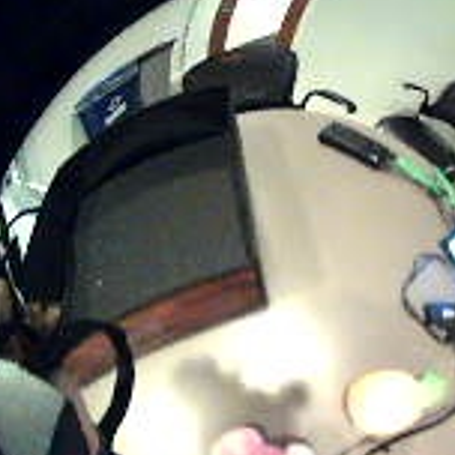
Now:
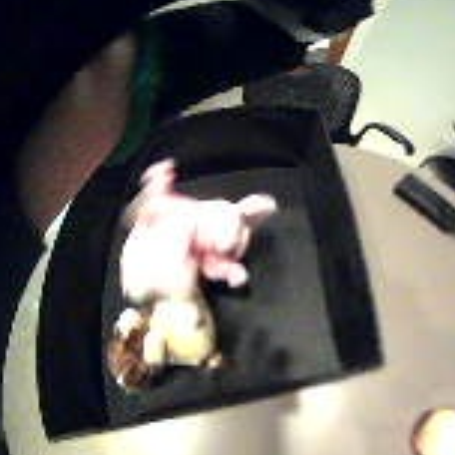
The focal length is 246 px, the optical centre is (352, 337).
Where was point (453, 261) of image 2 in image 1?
[388, 199]
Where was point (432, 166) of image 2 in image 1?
[388, 126]
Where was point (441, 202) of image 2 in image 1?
[369, 143]
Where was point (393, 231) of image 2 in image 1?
[321, 179]
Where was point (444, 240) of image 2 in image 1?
[377, 180]
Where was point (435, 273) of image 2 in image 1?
[365, 208]
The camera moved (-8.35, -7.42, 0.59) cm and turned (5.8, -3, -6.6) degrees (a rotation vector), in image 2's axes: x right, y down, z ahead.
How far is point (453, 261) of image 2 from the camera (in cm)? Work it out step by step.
Same point in image 1: (388, 199)
Lens distortion: too large to triangulate
Estimated depth ≈ 45.5 cm
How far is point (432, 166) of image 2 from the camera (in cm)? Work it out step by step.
Same point in image 1: (388, 126)
Lens distortion: too large to triangulate
Estimated depth ≈ 120.7 cm
